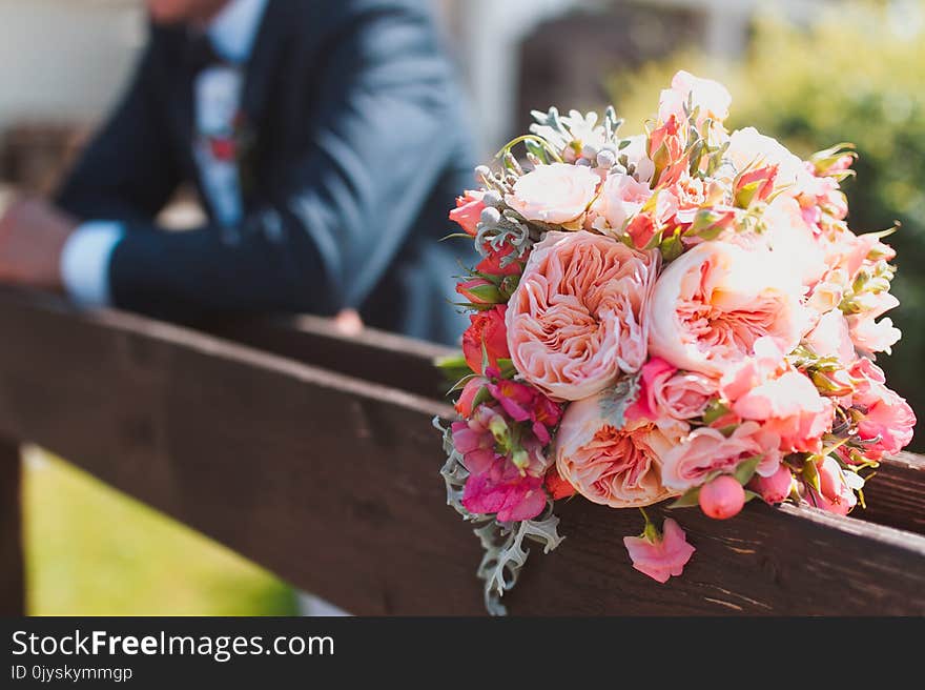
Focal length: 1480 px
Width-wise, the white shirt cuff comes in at 0.2 feet.
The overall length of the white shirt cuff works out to 0.4 feet.
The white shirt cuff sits 6.2 feet from the camera.
